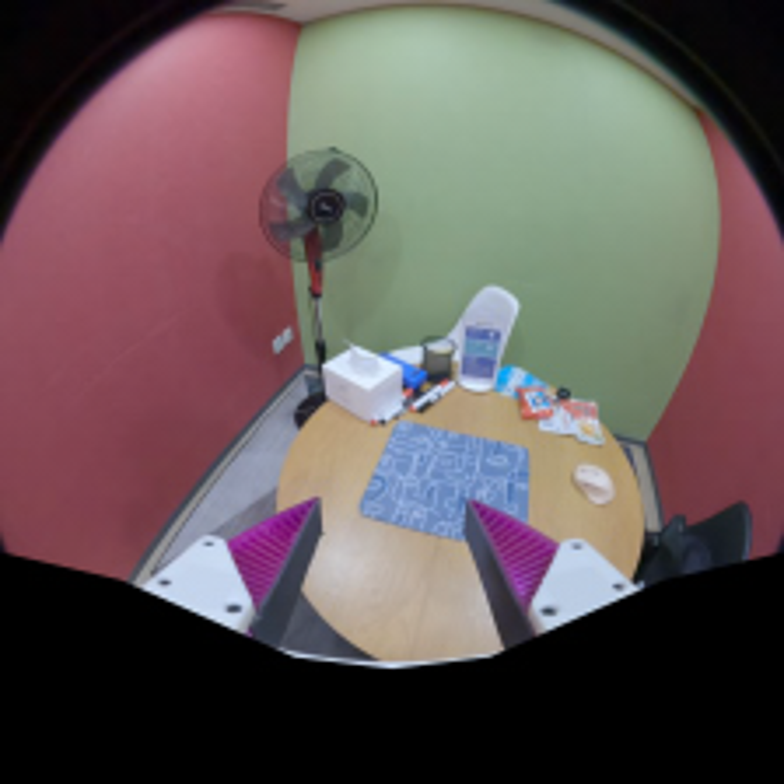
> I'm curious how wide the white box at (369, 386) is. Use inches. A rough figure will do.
7 inches
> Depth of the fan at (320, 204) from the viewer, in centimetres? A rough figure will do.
88 centimetres
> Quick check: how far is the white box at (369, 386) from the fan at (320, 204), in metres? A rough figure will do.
0.69 metres
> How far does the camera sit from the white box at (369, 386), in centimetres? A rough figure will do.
63 centimetres
